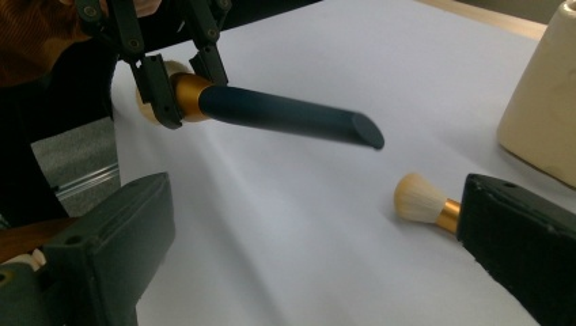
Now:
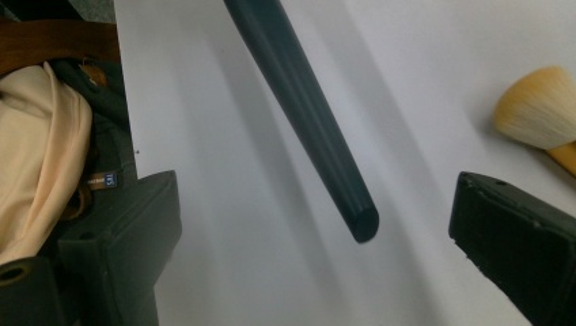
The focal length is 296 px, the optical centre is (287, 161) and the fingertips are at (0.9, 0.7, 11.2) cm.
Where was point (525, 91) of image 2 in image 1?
[401, 187]
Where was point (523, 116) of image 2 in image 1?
[407, 202]
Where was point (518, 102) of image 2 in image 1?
[400, 194]
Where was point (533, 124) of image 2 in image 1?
[415, 205]
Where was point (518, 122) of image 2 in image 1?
[407, 207]
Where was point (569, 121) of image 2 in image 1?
[431, 199]
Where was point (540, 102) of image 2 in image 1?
[410, 191]
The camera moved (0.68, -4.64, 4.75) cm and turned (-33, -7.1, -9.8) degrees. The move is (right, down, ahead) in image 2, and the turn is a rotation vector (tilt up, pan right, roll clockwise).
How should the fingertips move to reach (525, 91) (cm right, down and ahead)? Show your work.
Match in image 1: (401, 187)
Lens distortion: small
Corrected for the turn = (401, 187) rotated by (33, 7.1, 9.8) degrees = (471, 28)
Disparity in y = 28 − 91 = -63 px
Pixels from centre = 28 − 161 = -133 px
Depth = (focal length × move down − pixels from centre × move ahead) ÷ disparity = (296 × (-4.64) − (-133) × 4.75) ÷ (-63) = (-1373.44 − (-631.75)) ÷ (-63) = -741.69 ÷ (-63) = 11.8 cm
Right of the camera = (x − centre x) × depth ÷ focal length = (525 − 287) × 11.8 ÷ 296 = 9.5 cm
Down from the camera = (y − centre y) × depth ÷ focal length = (91 − 161) × 11.8 ÷ 296 = -2.8 cm
Offset = (right, down, depth) − fingertips = (9.5, -2.8, 11.8) − (0.9, 0.7, 11.2) = (8.6, -3.5, 0.6) cm
Between the fingers? no
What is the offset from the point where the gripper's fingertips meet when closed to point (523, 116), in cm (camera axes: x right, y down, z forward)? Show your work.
Match in image 1: (407, 202)
Lens distortion: small
Corrected for the turn = (407, 202) rotated by (33, 7.1, 9.8) degrees = (470, 48)
Disparity in y = 48 − 116 = -68 px
Pixels from centre = 48 − 161 = -113 px
Depth = (focal length × move down − pixels from centre × move ahead) ÷ disparity = (296 × (-4.64) − (-113) × 4.75) ÷ (-68) = (-1373.44 − (-536.75)) ÷ (-68) = -836.69 ÷ (-68) = 12.3 cm
Right of the camera ≈ 10.0 cm
Down from the camera ≈ -1.9 cm
Offset = (right, down, depth) − fingertips = (10.0, -1.9, 12.3) − (0.9, 0.7, 11.2) = (9.1, -2.6, 1.1) cm
Between the fingers? no
